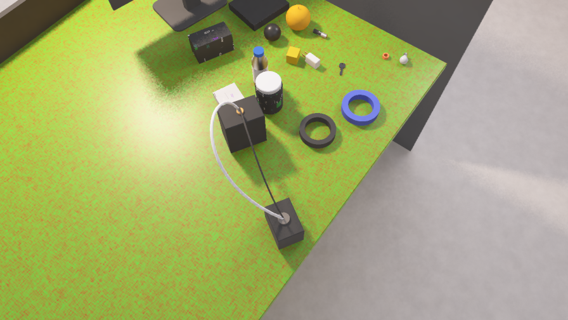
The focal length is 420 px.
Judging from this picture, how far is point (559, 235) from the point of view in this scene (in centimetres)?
199.6

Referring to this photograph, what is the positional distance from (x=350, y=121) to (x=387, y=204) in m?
0.944

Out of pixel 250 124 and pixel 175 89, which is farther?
pixel 175 89

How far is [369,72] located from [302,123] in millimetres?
297

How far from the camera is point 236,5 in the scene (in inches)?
56.47

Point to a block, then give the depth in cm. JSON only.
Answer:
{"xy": [293, 55], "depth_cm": 132.6}

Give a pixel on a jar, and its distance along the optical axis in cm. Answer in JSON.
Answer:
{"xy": [269, 92], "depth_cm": 116.7}

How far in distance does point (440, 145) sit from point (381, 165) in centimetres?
34.2

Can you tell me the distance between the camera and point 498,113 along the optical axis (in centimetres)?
231.0

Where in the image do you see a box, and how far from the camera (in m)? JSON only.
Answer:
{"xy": [211, 42], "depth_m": 1.303}

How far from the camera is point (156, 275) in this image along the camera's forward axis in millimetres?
1053

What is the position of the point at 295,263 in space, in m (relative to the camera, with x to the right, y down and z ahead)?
(0.029, 0.260, 1.063)

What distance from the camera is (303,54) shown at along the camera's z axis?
134.0cm

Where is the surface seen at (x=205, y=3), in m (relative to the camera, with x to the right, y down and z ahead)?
(-0.273, -0.540, 1.465)

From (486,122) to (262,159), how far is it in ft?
5.231

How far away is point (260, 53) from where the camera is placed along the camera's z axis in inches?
46.75

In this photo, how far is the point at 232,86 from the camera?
1282 millimetres

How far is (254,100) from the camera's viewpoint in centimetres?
113.1

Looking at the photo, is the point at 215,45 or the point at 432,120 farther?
the point at 432,120

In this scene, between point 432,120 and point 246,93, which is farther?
point 432,120
